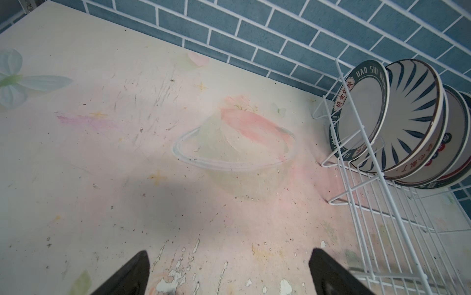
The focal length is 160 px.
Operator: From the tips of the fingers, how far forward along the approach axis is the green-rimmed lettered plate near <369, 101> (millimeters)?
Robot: 251 millimeters
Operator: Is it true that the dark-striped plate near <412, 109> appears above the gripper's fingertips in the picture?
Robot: yes
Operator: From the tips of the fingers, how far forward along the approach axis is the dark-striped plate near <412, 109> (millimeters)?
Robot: 241 millimeters
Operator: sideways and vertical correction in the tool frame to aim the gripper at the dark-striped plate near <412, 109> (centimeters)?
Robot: 33.6 centimeters right, 3.2 centimeters up
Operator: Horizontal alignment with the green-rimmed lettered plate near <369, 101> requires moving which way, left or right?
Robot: right
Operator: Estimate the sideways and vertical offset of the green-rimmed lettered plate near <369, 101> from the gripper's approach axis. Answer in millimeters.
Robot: 260 millimeters right, 45 millimeters up
